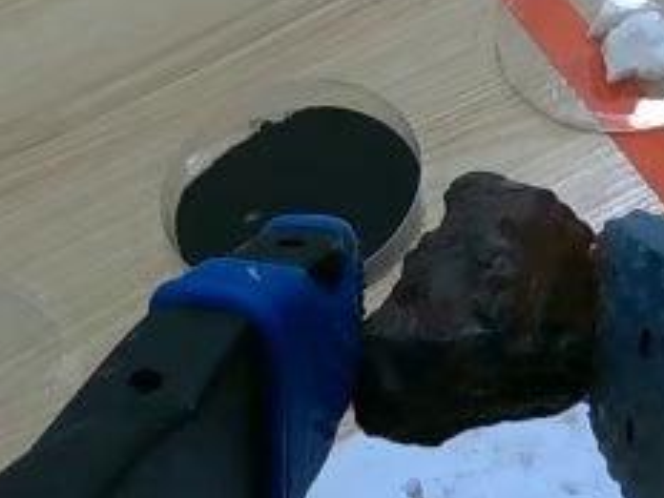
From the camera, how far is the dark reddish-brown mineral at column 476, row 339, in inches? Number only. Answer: 5.6
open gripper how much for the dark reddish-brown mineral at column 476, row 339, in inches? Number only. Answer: 1.1
